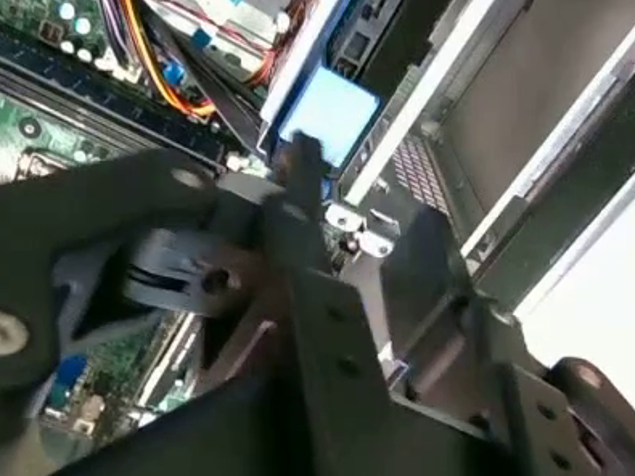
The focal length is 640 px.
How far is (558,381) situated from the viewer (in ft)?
0.39

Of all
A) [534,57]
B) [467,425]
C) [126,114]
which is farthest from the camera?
[126,114]

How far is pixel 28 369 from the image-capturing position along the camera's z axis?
66 mm

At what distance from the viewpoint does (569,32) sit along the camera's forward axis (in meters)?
0.26

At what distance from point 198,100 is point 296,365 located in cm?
25.0

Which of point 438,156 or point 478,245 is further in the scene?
point 438,156

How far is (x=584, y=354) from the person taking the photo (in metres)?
0.45

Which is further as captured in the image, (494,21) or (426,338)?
(494,21)

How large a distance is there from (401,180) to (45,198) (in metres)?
0.19

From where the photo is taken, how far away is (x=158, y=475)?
2.57 inches

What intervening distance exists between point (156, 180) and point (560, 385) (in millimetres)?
82

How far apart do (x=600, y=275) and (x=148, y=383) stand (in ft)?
0.96

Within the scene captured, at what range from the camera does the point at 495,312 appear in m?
0.13

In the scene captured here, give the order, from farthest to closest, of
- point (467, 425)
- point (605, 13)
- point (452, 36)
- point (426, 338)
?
point (605, 13) → point (452, 36) → point (426, 338) → point (467, 425)

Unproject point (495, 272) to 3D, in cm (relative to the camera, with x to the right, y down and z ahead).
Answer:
(5.8, 1.1, 20.7)

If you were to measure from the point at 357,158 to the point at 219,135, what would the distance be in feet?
0.48

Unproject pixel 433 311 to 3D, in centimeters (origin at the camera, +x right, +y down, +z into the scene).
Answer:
(2.4, 1.5, 13.4)

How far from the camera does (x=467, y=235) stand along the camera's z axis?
9.95 inches

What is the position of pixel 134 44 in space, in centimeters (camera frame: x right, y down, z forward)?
(-8.0, -8.4, 27.7)

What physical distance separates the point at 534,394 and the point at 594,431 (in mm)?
22

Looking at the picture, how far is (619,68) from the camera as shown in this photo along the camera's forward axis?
0.594ft

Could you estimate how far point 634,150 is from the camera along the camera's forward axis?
0.613 feet

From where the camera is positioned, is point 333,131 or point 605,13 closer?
point 333,131
